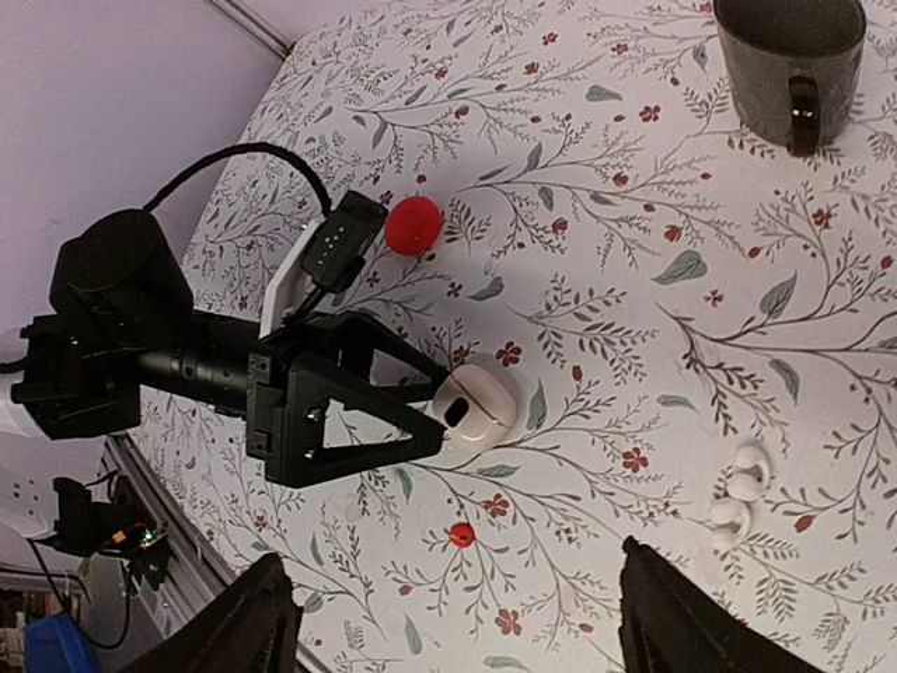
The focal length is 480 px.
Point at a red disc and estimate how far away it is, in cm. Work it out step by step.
Position in the image: (415, 220)
Edge pixels: (391, 248), (435, 203)
Apparent span = √((435 - 391)² + (248 - 203)²) = 63 px
Actual span ≈ 4.9 cm
Distance from the camera = focal length × actual span / apparent span = 480 × 4.9 / 63 = 37.3 cm
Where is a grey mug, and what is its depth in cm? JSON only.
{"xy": [792, 52], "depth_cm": 16.6}
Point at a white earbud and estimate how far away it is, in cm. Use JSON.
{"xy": [730, 515], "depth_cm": 19.7}
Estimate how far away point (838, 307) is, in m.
0.20
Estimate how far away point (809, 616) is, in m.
0.16
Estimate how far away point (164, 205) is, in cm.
65.6
